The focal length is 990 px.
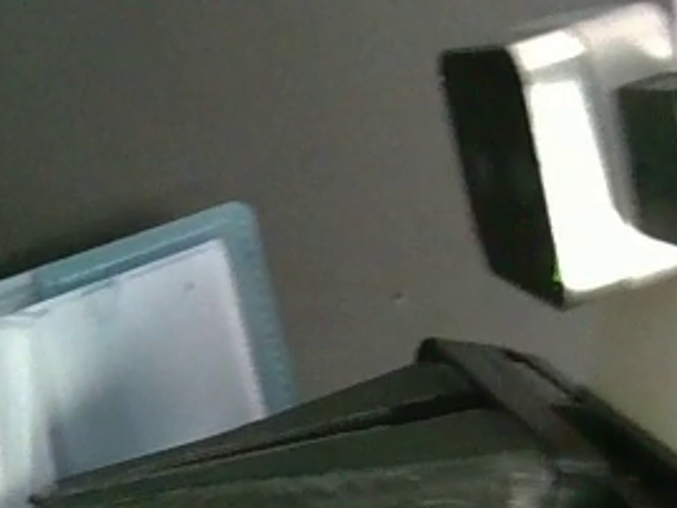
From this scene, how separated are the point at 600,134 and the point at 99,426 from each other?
94 mm

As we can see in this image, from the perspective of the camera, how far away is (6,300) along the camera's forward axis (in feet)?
0.529

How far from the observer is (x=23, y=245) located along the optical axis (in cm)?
17.2

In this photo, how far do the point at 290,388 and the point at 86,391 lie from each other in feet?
0.210

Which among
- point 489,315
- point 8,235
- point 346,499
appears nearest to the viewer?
point 346,499

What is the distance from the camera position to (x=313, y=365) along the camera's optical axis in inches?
9.90

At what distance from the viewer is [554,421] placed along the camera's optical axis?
15.5 centimetres

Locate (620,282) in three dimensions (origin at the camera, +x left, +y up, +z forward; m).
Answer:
(-0.040, -0.004, 0.146)

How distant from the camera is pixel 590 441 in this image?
0.159 meters

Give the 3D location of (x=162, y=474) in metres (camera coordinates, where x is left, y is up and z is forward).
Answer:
(0.027, -0.034, 0.149)

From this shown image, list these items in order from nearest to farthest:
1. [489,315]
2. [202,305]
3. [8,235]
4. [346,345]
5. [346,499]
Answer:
[346,499] → [8,235] → [202,305] → [346,345] → [489,315]

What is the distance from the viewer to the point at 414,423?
0.500 ft

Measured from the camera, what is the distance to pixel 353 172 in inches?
10.99

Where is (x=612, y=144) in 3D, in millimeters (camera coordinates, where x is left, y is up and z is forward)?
(-37, 14, 141)

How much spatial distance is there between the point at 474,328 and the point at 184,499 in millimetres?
211

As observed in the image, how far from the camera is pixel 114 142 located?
19.5 cm

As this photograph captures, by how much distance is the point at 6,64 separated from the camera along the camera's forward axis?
0.173 m

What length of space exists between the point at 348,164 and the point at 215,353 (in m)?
0.093

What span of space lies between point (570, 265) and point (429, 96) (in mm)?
190

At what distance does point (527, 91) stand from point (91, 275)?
0.277 ft

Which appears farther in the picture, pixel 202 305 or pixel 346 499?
pixel 202 305

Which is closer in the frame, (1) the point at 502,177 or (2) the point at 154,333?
(1) the point at 502,177
